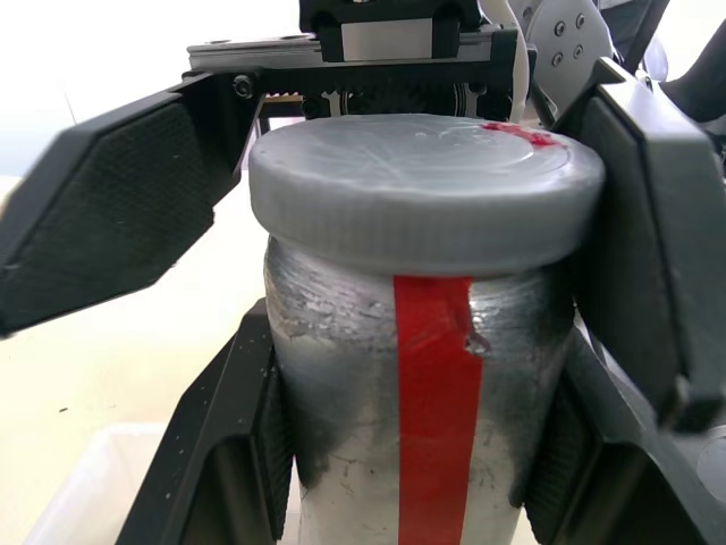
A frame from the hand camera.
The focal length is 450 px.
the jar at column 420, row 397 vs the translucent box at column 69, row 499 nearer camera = the jar
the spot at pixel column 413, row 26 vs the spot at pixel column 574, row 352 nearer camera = the spot at pixel column 574, row 352
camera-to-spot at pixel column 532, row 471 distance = 0.071 meters
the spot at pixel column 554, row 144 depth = 0.063 meters
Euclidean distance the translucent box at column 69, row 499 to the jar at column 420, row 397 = 0.212 meters
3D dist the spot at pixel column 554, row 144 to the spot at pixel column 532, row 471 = 0.051 meters
